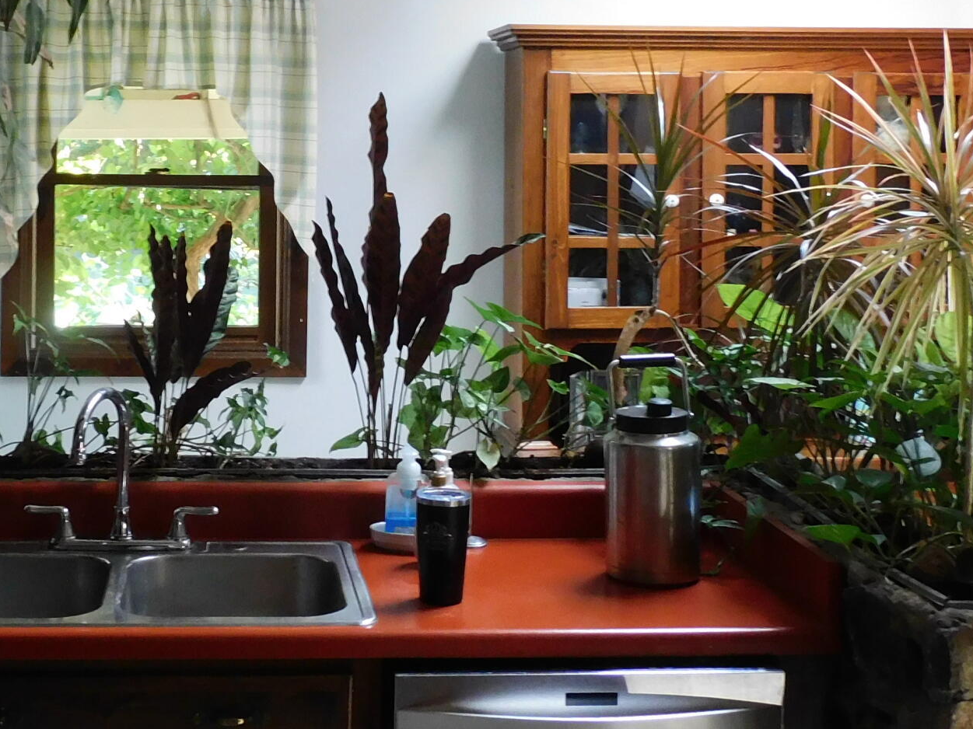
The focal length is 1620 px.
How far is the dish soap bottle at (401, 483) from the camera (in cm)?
302.4
